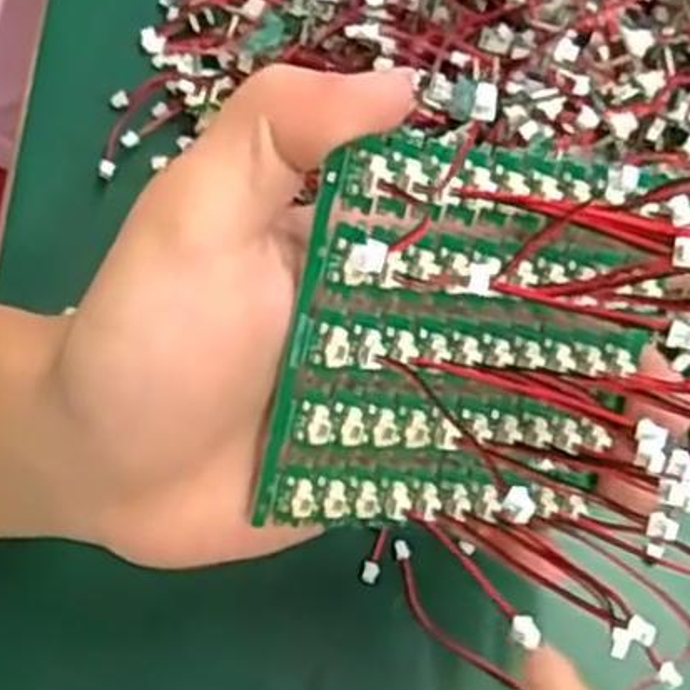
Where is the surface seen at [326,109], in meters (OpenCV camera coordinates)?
(-0.004, -0.044, 0.210)

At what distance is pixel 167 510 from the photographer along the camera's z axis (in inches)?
9.56

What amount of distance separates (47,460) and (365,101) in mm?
99

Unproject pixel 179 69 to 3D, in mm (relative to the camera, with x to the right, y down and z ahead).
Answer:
(-56, -93, 378)

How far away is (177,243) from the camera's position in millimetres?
211

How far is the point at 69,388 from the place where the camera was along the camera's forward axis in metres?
0.220

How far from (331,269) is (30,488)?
84 mm

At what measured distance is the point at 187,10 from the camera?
1.290 ft

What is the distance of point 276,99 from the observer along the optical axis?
0.690 feet

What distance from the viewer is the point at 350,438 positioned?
24.0 centimetres

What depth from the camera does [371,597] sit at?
308 mm

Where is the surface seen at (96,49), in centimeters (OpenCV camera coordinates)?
(-8.8, -10.4, 39.3)

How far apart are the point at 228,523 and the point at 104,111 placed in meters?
0.184

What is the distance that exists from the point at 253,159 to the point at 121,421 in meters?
0.057

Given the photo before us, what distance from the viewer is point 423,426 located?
9.69 inches

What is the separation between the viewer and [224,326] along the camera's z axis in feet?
0.701
